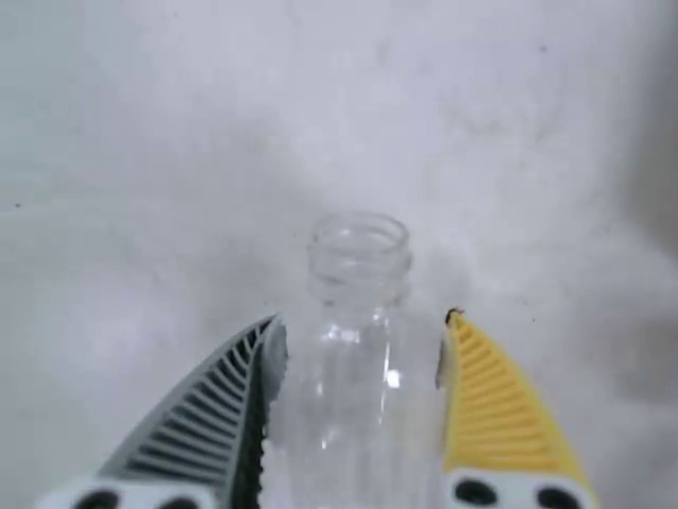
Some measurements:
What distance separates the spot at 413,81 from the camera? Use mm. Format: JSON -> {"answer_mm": 127}
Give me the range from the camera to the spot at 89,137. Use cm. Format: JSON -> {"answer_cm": 13.3}
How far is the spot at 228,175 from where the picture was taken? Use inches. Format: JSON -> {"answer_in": 5.3}
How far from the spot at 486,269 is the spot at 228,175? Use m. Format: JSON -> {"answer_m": 0.078}
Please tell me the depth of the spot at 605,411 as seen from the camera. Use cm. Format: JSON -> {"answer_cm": 14.6}
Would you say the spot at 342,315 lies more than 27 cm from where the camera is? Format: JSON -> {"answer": false}
